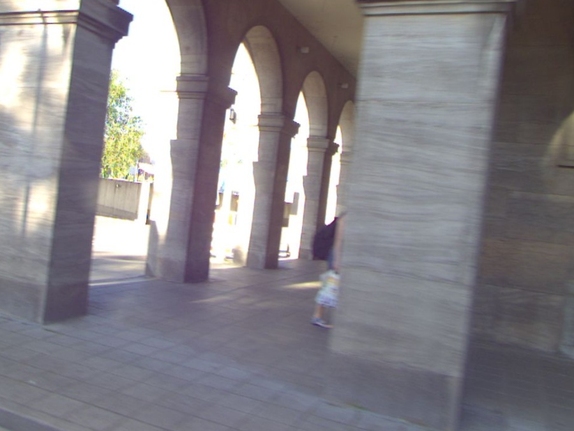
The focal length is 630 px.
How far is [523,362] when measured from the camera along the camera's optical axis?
7.22 m

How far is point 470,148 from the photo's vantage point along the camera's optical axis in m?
4.58

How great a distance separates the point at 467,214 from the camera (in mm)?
4591

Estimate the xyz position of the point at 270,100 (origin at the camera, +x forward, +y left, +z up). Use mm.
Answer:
(12951, 380, 2255)

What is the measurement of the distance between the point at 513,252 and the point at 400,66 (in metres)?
3.78

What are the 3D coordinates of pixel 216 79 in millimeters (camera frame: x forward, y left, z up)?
(9844, 1119, 2054)

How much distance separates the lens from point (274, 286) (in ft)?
34.2

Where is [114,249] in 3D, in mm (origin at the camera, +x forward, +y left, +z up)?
(13802, 3893, -742)

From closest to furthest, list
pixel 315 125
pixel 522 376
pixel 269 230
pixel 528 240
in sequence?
pixel 522 376, pixel 528 240, pixel 269 230, pixel 315 125

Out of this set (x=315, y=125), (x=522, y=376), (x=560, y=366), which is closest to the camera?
(x=522, y=376)

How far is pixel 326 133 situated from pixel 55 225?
11261 mm

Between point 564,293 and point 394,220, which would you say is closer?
point 394,220

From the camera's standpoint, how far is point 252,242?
13009mm

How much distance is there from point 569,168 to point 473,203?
359cm

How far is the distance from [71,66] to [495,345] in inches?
220

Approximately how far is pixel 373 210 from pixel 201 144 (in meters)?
5.26

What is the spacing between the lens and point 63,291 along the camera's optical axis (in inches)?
232

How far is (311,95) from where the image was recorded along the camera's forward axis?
16.0 m

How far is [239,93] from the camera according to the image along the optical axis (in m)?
10.4

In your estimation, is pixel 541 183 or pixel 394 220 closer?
pixel 394 220

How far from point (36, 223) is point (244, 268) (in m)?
7.36

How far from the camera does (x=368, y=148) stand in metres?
4.80
